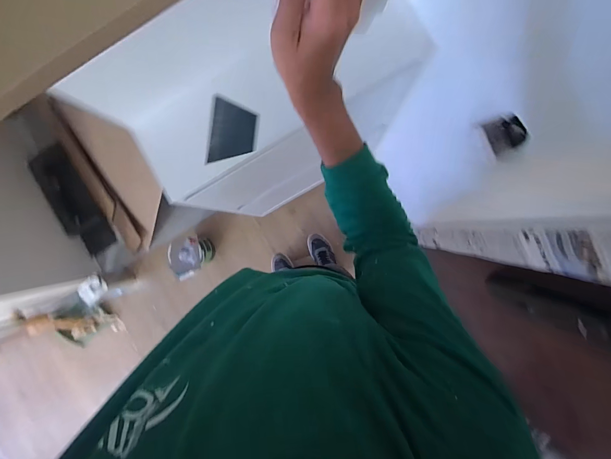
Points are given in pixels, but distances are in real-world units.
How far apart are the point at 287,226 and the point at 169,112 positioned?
1223 mm

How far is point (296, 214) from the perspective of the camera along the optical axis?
5.952ft

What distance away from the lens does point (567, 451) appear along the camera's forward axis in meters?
1.261

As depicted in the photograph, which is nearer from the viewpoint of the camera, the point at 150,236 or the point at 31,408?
the point at 150,236

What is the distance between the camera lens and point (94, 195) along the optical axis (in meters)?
1.723

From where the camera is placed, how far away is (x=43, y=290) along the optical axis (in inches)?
74.92

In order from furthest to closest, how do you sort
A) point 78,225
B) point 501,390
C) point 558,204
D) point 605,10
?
1. point 78,225
2. point 558,204
3. point 605,10
4. point 501,390

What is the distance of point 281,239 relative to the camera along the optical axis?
6.090 feet

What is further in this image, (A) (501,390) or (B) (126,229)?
(B) (126,229)

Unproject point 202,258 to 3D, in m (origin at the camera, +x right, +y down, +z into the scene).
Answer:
(-0.552, 0.157, 1.654)

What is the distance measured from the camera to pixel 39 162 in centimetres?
167.8

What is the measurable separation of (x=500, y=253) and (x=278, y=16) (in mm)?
794

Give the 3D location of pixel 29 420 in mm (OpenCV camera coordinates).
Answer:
(-1674, 1156, 1880)

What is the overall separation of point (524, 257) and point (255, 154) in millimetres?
637

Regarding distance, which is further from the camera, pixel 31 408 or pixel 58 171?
pixel 31 408

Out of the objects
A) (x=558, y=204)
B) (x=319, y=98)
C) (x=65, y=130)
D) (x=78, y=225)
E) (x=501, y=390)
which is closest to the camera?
(x=501, y=390)

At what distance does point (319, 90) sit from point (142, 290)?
6.459ft

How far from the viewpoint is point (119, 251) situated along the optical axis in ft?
6.001

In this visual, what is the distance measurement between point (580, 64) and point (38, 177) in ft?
7.576

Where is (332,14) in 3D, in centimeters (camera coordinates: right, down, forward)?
(2.2, -17.5, 25.3)

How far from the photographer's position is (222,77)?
2.059 ft

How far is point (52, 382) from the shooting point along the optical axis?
1875 millimetres

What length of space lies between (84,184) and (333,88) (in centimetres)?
185.1
